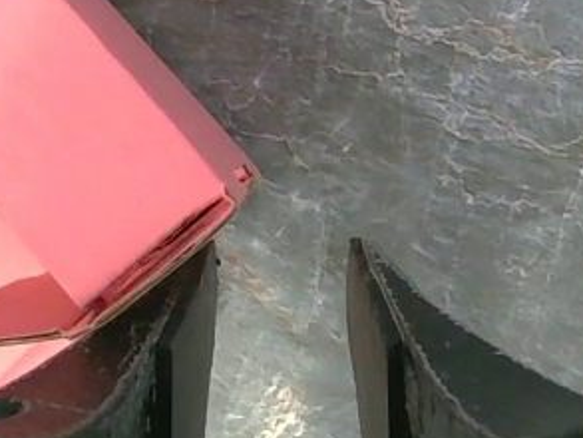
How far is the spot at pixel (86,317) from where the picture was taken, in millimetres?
I'd estimate 107 mm.
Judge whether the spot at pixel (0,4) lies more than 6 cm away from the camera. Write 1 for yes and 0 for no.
1
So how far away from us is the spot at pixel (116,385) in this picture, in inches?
Roughly 3.3 in.
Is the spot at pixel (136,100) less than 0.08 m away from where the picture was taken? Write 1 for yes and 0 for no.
0
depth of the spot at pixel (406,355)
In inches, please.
Roughly 3.8 in from the viewpoint.
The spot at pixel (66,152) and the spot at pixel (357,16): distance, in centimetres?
It comes to 9.6 cm.
